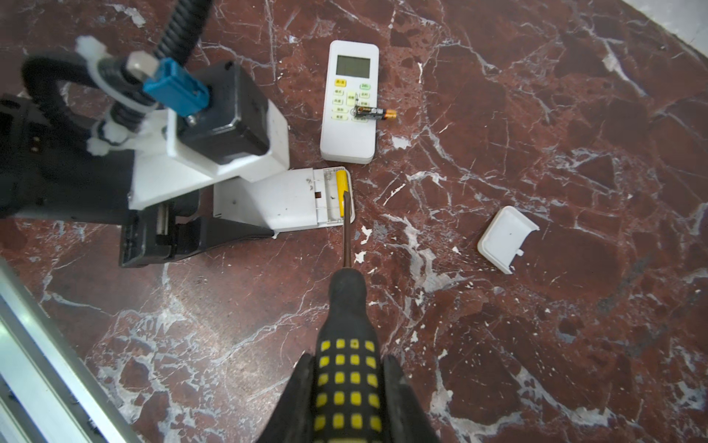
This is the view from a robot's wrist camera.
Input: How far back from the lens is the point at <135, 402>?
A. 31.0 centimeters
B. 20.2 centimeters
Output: B. 20.2 centimeters
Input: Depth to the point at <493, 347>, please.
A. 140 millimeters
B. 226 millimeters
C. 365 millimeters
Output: B. 226 millimeters
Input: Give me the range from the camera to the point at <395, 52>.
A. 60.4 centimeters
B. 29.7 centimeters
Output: B. 29.7 centimeters
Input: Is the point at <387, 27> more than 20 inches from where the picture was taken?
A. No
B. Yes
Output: A. No
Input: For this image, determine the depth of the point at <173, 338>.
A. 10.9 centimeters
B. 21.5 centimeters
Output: B. 21.5 centimeters
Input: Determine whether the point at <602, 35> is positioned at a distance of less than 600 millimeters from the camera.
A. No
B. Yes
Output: B. Yes
